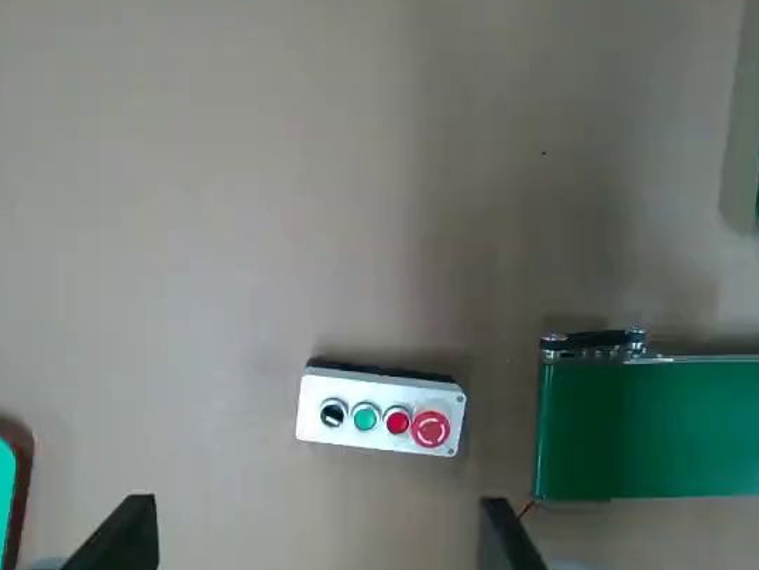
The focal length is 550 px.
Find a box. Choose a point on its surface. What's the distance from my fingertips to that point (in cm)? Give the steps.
Where the fingertips would meet: at (321, 505), depth ≈ 15.6 cm
Box: at (381, 411), depth ≈ 55.9 cm
Ahead = object depth - fingertip depth = 55.9 - 15.6 = 40.3 cm
Right of the fingertips ≈ 4.0 cm
Down from the fingertips ≈ 3.4 cm
Distance = √(ahead² + right² + down²) = √(40.3² + 4.0² + 3.4²) = 40.6 cm
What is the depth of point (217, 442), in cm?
63.7
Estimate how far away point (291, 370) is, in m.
0.622
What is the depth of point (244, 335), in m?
0.614
